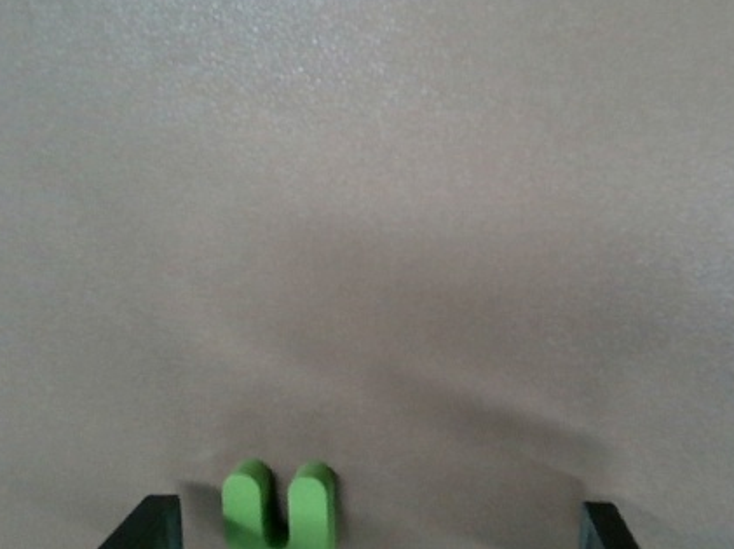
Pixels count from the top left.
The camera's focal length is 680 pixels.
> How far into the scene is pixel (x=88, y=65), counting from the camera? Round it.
Close to 14 cm.
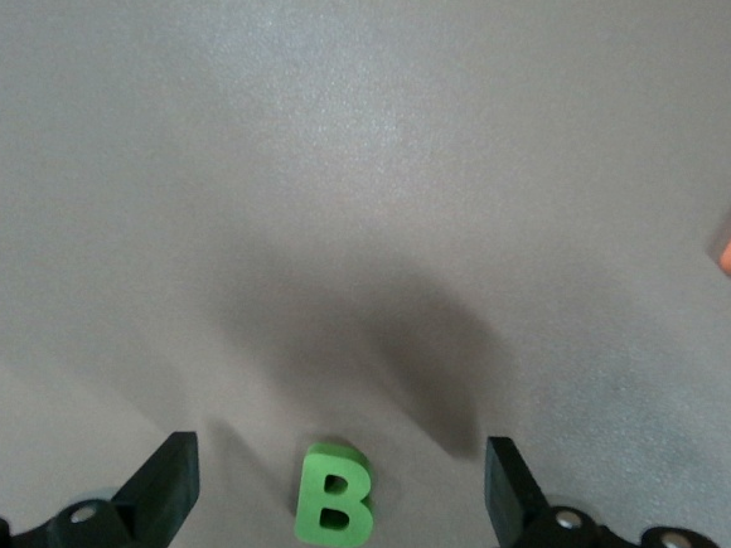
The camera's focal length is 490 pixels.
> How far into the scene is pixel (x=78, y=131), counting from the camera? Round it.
Close to 16 cm.
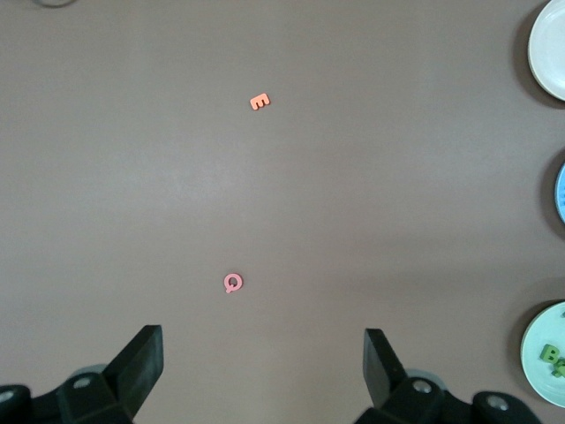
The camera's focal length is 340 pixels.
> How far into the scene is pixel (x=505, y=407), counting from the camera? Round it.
Close to 9 cm.
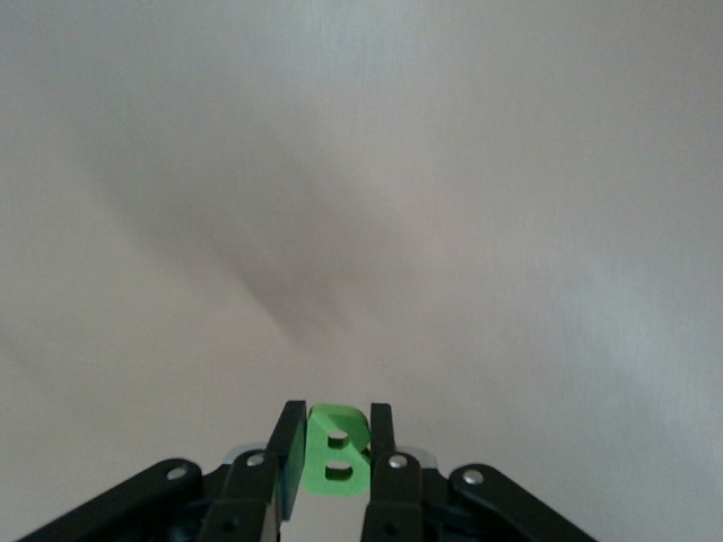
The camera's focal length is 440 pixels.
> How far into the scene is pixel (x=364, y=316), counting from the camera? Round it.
Close to 22 cm.
